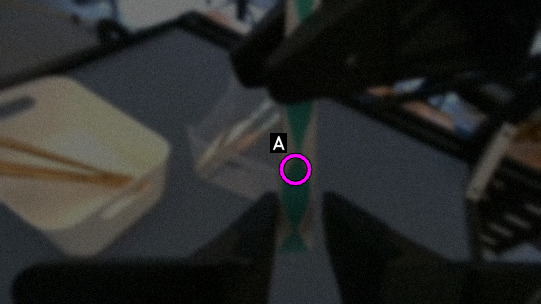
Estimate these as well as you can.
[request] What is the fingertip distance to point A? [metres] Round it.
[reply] About 0.02 m
